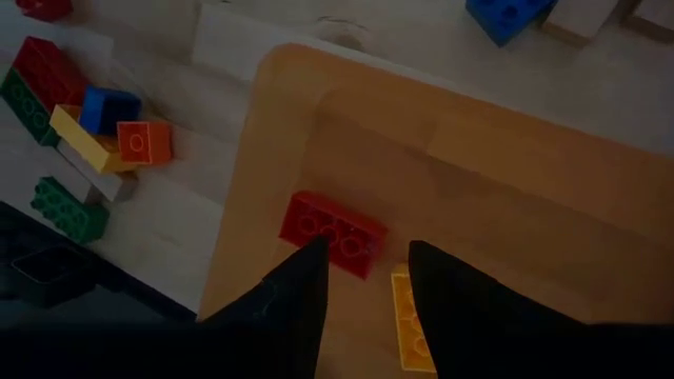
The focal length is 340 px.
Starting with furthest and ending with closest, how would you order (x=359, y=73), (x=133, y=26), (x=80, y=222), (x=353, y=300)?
(x=80, y=222), (x=133, y=26), (x=353, y=300), (x=359, y=73)

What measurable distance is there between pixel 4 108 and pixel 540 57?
462mm

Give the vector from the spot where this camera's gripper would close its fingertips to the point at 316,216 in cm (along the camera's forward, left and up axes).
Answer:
(11.5, 2.6, 0.2)

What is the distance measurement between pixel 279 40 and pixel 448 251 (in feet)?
0.60

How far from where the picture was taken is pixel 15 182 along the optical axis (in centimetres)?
34.5

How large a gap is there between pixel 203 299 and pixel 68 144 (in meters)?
0.18

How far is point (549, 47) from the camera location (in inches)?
7.44

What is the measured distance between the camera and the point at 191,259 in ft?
0.95

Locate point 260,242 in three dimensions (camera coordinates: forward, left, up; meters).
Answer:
(0.265, 0.062, -0.039)

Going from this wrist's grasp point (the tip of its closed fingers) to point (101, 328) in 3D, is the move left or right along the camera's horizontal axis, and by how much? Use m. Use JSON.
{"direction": "left", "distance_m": 0.035}

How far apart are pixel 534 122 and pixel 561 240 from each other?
71mm

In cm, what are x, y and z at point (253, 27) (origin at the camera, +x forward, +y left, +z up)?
(24.0, 6.2, 11.5)

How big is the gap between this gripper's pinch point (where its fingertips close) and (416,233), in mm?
124

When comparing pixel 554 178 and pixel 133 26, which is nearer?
pixel 554 178

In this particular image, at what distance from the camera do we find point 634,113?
0.596ft

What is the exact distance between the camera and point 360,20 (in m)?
0.22

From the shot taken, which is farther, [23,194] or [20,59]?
[23,194]

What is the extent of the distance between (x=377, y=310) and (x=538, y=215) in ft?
0.40

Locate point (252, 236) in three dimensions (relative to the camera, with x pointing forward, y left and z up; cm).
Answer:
(26.6, 6.9, -3.5)

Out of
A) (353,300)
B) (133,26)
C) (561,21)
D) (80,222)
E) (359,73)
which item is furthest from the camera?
(80,222)

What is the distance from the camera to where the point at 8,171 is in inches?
13.57

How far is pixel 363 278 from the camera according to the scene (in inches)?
8.56

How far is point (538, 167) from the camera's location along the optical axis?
0.20 meters

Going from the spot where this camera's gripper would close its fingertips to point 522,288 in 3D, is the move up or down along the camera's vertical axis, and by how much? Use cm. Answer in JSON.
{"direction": "down", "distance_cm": 4.1}

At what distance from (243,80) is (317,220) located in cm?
11.7

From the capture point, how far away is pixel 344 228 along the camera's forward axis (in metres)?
0.22

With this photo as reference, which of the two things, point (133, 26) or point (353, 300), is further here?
point (133, 26)
